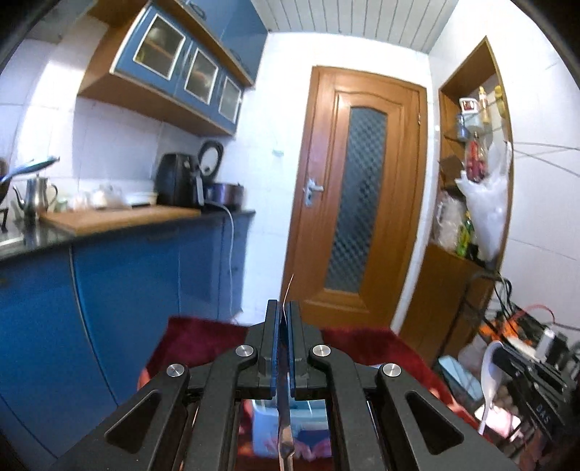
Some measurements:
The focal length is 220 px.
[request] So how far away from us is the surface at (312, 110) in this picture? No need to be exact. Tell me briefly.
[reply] I'd say 130 cm.
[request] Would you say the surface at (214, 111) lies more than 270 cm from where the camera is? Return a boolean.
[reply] false
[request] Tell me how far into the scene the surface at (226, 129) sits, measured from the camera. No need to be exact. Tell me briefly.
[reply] 131 cm, roughly.
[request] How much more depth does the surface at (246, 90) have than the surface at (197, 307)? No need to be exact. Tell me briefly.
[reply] I'd say 34 cm.
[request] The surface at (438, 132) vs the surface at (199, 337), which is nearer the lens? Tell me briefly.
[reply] I'd say the surface at (199, 337).
